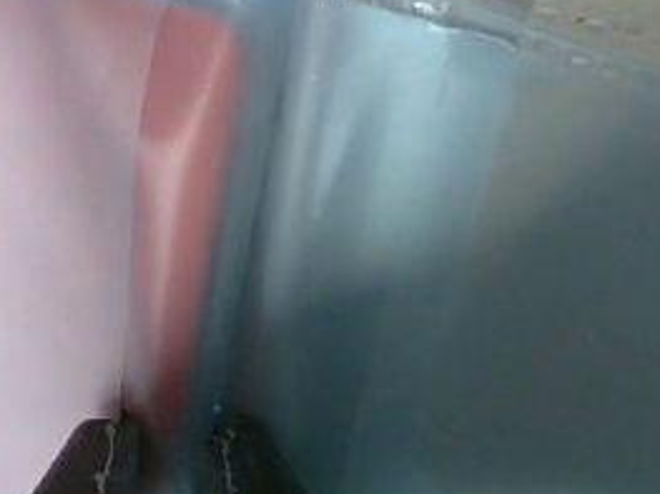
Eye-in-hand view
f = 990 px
| real distance the spot at pixel column 31, row 124 to the spot at pixel column 631, row 76 | 46 millimeters |
| the spot at pixel column 631, row 76 camera depth | 66 millimeters |
| d(the spot at pixel column 560, row 46, the spot at pixel column 641, row 367) | 23 millimeters |
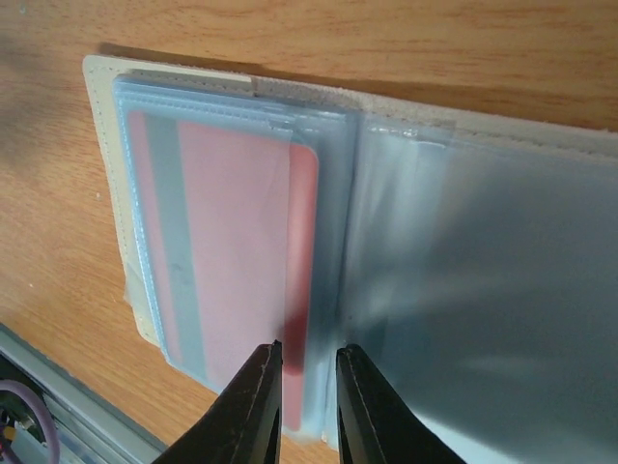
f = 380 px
| real distance the spot at pixel column 117, row 73 to the spot at pixel column 146, row 75 | 12 millimeters |
| the spot at pixel column 530, row 23 camera depth | 55 millimeters |
| d(the spot at pixel column 223, row 398, the spot at pixel column 530, row 23) | 76 millimeters |
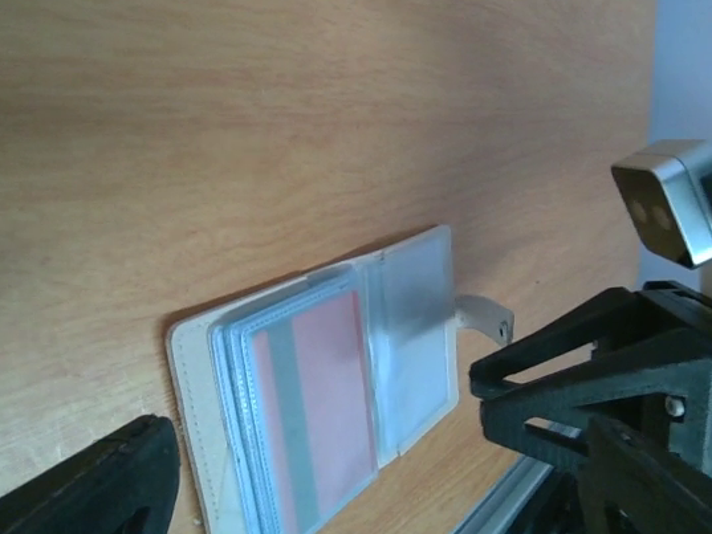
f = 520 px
| real distance the spot at pixel column 241, row 297 to the spot at pixel column 495, row 92 | 201 millimeters |
| the spot at pixel column 668, row 101 camera depth | 587 millimeters |
| d(the spot at pixel column 668, row 101, the spot at pixel column 386, row 420) | 560 millimeters |
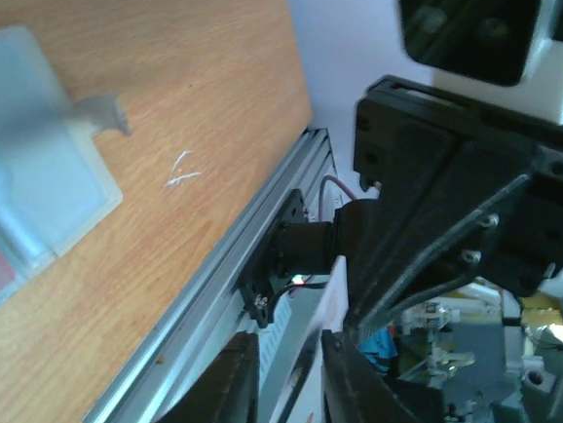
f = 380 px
| real distance the spot at pixel column 129, row 0 to the spot at pixel column 230, row 295 | 252 millimeters |
| the spot at pixel column 53, row 153 camera depth | 201 millimeters |
| d(the spot at pixel column 53, row 153, the spot at pixel column 32, row 334) | 92 millimeters |
